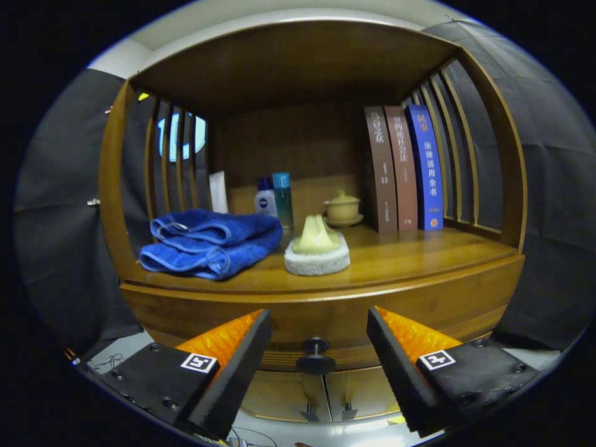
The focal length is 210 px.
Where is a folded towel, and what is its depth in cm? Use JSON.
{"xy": [211, 243], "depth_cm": 23.9}
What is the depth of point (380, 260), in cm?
23.2
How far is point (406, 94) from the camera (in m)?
0.382
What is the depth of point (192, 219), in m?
0.307
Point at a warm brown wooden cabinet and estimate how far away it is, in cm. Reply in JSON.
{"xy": [319, 303], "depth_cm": 16.7}
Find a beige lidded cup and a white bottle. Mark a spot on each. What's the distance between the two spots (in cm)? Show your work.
Beige lidded cup: at (342, 208), depth: about 41.8 cm
White bottle: at (265, 199), depth: about 46.2 cm
Offset across the image: about 17.2 cm
Depth offset = 46.2 - 41.8 = 4.4 cm
Distance = sqrt(offset across the image^2 + depth offset^2) = sqrt(17.2^2 + 4.4^2) = 17.8 cm
